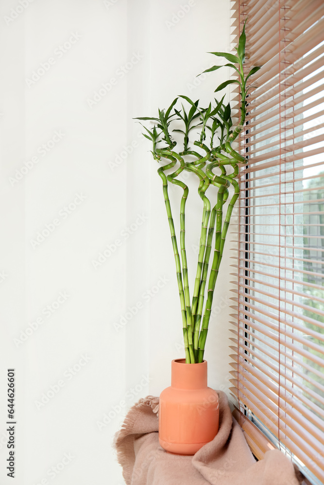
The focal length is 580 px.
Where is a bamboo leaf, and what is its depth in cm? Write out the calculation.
Location: (242, 43)
Opposite edges: (242, 61), (246, 18)
Apparent span = √((246 - 242)² + (61 - 18)²) = 43 px
Actual span ≈ 8.7 cm
Depth = focal length · actual span / apparent span = 580 · 8.7 / 43 = 117.3 cm
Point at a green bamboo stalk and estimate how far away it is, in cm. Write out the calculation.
Location: (182, 242)
Opposite edges: (174, 152), (193, 362)
Apparent span = √((193 - 174)² + (362 - 152)²) = 211 px
Actual span ≈ 47.4 cm
Depth = focal length · actual span / apparent span = 580 · 47.4 / 211 = 130.3 cm
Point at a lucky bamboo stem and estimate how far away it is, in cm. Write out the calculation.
Location: (176, 257)
Opposite edges: (164, 166), (189, 362)
Apparent span = √((189 - 164)² + (362 - 166)²) = 198 px
Actual span ≈ 44.4 cm
Depth = focal length · actual span / apparent span = 580 · 44.4 / 198 = 130.1 cm
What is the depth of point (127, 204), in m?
1.52
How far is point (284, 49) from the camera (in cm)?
107.6
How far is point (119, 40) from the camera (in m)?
1.51
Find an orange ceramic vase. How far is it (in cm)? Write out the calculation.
Location: (188, 409)
Opposite edges: (184, 454), (192, 363)
Apparent span = √((192 - 184)² + (454 - 363)²) = 91 px
Actual span ≈ 18.9 cm
Depth = focal length · actual span / apparent span = 580 · 18.9 / 91 = 120.5 cm
